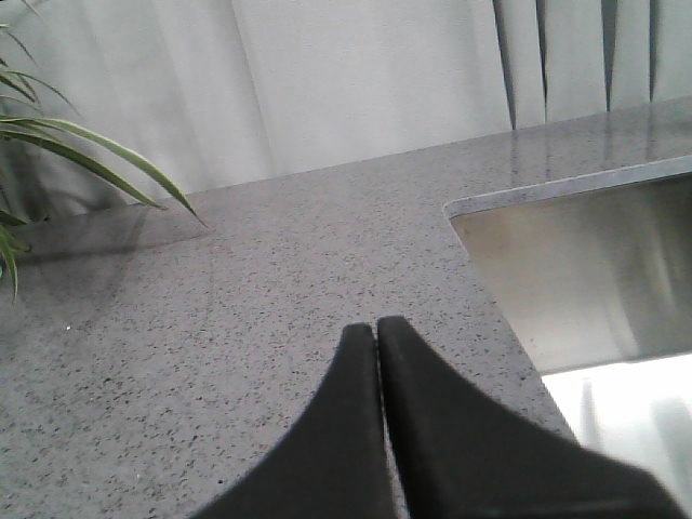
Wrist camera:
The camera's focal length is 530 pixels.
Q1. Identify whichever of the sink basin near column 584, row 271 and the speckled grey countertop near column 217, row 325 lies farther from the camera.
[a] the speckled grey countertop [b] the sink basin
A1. b

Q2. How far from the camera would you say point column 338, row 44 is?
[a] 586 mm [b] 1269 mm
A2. a

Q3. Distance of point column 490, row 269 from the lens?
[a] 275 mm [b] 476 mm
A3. b

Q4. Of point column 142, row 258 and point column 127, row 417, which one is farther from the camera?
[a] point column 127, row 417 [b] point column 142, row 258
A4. b

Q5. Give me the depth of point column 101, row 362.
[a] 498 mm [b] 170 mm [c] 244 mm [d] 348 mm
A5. d

